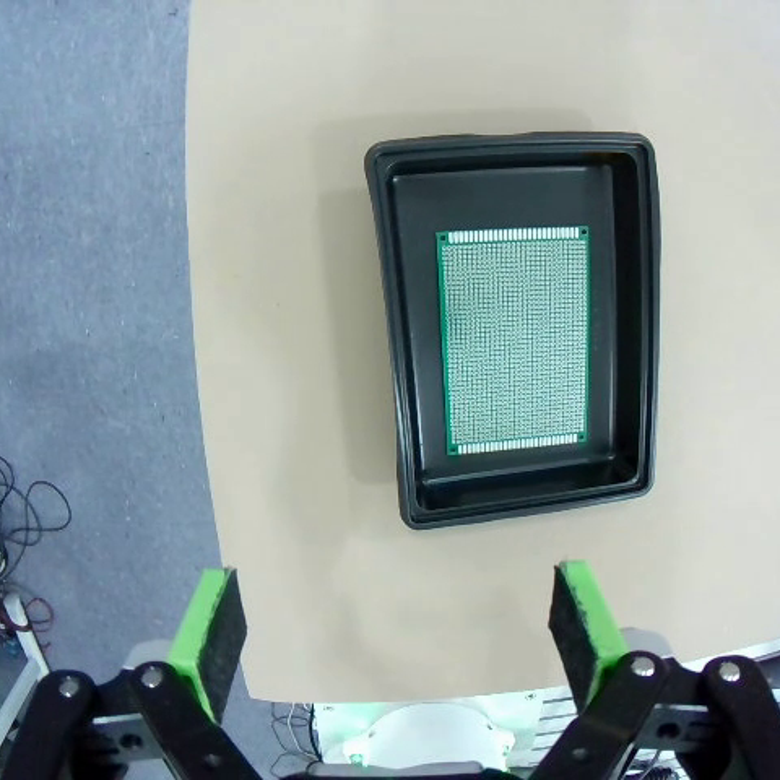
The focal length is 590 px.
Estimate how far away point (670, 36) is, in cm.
25.4
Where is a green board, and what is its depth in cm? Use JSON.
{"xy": [514, 283], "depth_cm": 29.1}
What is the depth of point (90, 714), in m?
0.10
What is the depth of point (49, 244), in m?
1.08
